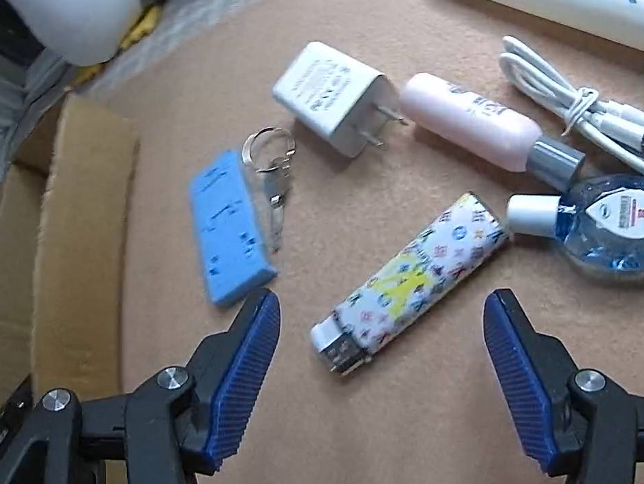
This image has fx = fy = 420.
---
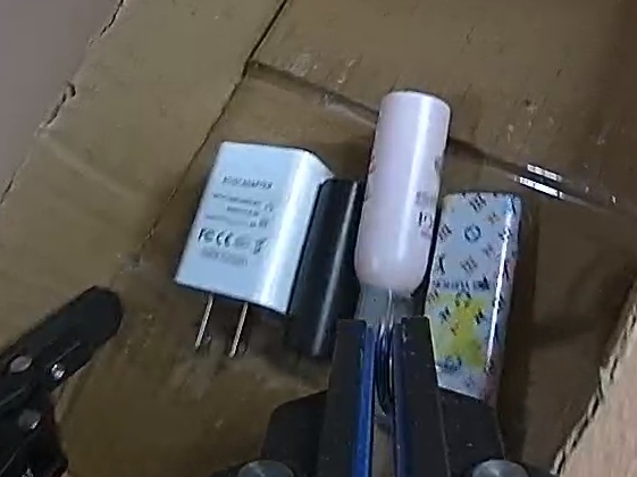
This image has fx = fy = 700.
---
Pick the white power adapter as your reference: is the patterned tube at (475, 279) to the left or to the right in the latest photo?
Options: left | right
right
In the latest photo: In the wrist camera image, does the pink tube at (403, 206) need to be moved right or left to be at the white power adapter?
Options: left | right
left
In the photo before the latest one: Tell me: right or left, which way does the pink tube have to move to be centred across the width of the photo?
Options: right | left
left
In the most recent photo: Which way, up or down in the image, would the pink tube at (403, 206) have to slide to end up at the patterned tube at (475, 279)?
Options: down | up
down
